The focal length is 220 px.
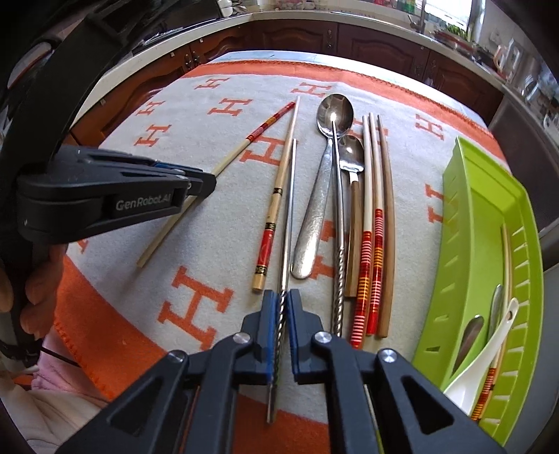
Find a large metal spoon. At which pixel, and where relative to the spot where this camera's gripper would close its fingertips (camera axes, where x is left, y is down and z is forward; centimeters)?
(334, 112), offset (-5.4, -16.8, 5.6)

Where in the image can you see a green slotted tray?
[472,210]

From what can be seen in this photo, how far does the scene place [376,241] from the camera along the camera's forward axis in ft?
0.446

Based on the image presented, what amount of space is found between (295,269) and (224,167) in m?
0.111

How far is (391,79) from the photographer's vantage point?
0.941 ft

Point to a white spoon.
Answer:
(489, 349)

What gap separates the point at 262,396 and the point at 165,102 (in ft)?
1.337

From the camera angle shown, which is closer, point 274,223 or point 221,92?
point 274,223

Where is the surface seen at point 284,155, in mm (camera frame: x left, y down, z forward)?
(-4, -75, 177)

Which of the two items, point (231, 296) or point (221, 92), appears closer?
point (231, 296)

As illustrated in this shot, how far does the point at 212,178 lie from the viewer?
163 millimetres

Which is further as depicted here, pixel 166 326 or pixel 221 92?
pixel 221 92

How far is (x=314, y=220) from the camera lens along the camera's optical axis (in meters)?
0.150

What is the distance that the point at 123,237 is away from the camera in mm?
154

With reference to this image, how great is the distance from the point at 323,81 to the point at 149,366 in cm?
39.6

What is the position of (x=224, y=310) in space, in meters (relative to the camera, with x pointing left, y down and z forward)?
(0.035, 0.044, 0.126)

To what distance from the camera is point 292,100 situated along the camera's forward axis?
0.749ft

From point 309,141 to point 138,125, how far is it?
268mm

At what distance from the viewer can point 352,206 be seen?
0.472 ft

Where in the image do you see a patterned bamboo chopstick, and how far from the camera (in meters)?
(276,210), 0.153 meters

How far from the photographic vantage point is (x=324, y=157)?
0.173 metres

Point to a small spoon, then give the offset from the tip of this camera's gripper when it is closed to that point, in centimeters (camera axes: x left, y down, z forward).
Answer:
(351,150), offset (-6.2, -11.7, 4.1)
